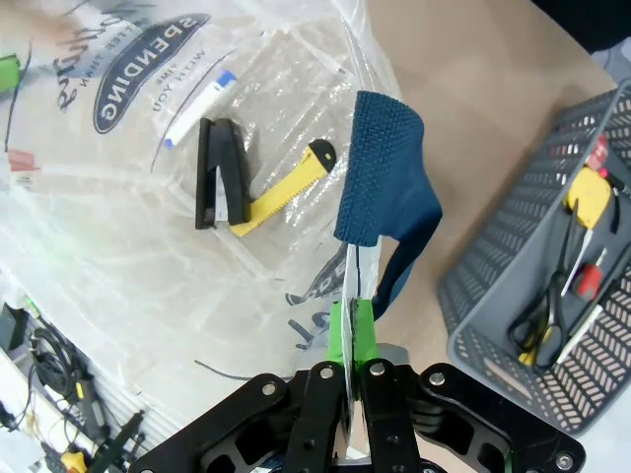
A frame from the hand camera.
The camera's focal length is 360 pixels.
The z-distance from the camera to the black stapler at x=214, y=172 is 35 centimeters.
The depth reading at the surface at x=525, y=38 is 30 centimeters.
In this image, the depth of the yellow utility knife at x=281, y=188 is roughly 36 centimeters.
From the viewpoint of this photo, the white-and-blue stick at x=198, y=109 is 35 centimeters away.
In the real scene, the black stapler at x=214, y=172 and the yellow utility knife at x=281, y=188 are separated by 7 centimeters, point to point.
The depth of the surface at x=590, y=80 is 30 centimeters.
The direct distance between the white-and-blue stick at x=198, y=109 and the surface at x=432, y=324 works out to 35 centimeters.
